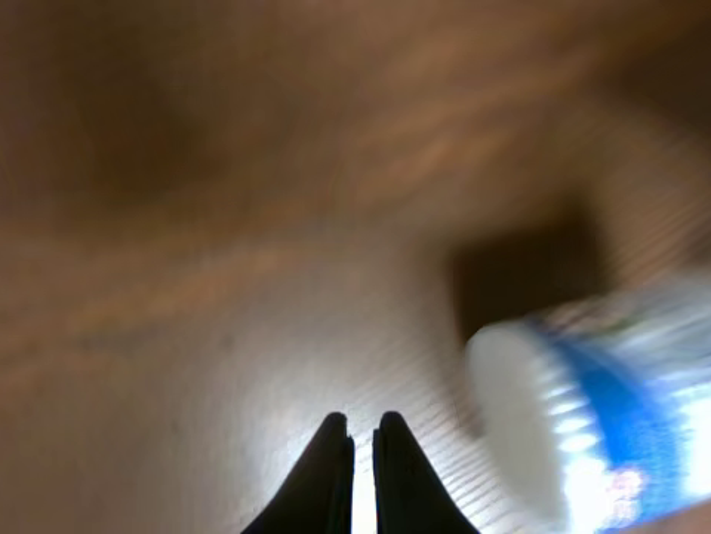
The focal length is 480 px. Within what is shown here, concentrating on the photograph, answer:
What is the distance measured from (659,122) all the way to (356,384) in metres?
0.180

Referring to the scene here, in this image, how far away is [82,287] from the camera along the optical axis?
17.4 centimetres

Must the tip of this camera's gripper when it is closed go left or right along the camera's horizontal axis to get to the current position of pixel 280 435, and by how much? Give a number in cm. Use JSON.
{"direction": "left", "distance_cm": 3.0}

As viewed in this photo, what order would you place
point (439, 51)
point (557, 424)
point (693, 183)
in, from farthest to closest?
point (693, 183) → point (439, 51) → point (557, 424)

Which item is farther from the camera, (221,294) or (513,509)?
(513,509)

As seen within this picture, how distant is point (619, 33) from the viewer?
20.9 centimetres

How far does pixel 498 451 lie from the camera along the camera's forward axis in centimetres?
19.2

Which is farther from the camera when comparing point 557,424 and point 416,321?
point 416,321

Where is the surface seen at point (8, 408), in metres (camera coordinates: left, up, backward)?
(0.124, -0.051, -0.172)

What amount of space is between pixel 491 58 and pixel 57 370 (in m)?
0.207

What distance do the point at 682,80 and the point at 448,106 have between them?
11.5cm

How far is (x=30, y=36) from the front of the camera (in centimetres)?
16.6

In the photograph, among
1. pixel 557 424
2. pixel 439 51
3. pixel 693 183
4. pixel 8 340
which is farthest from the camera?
pixel 693 183

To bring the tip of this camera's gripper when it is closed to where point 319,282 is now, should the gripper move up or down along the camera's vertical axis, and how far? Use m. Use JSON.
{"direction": "up", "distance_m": 0.028}

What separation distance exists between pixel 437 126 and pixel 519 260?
6.6 centimetres

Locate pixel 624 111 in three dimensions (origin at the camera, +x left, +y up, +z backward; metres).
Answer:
(-0.120, 0.069, -0.212)

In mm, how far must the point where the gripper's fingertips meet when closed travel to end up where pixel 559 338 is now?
88

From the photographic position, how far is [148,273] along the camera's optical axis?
178mm

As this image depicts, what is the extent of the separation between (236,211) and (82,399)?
0.089 metres

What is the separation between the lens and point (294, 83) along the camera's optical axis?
0.603 ft

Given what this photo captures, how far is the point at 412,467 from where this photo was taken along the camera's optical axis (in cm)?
6.9

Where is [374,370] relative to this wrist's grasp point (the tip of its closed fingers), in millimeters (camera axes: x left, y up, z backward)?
(-7, -8, -102)

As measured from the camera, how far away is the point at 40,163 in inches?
6.66

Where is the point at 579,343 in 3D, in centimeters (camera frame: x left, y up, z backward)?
(-7.1, -2.4, -15.1)

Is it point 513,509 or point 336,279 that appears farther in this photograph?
point 513,509

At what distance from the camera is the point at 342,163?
18.9 cm

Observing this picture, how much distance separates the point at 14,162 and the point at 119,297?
0.058 metres
